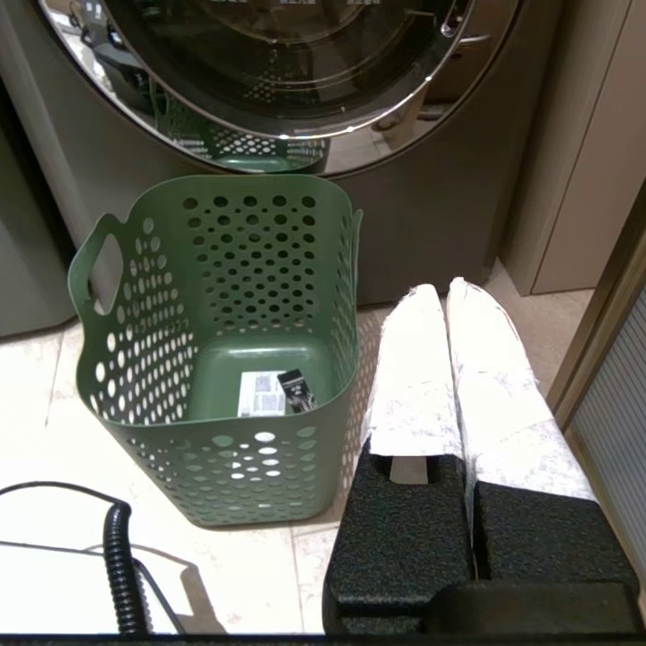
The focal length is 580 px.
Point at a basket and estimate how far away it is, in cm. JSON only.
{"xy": [213, 359], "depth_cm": 92.2}
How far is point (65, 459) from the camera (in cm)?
80.3
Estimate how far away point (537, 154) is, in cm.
91.2
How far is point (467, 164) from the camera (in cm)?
85.4
